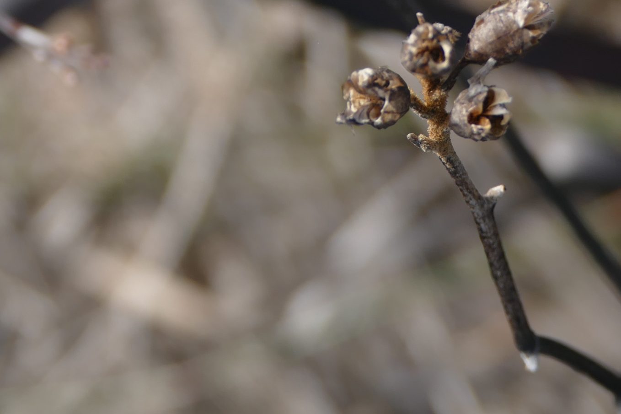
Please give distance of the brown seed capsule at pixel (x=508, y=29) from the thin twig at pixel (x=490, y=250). 1.6 cm
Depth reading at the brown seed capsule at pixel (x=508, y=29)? 8.4 cm
